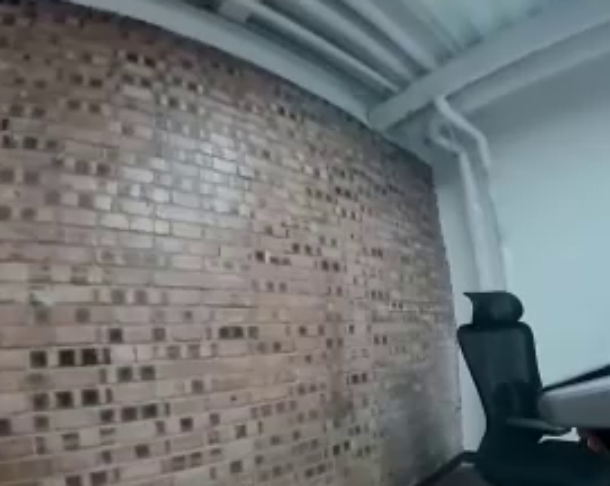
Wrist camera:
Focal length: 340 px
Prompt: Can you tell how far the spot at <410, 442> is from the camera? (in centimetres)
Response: ~173.3 cm

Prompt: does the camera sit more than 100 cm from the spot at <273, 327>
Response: Yes

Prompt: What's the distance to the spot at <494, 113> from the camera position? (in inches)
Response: ~97.8 in

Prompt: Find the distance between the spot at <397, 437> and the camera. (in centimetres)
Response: ~164.9 cm

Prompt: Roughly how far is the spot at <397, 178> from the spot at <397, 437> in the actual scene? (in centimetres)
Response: ~165.3 cm

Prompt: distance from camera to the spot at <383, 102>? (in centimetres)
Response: ~230.1 cm

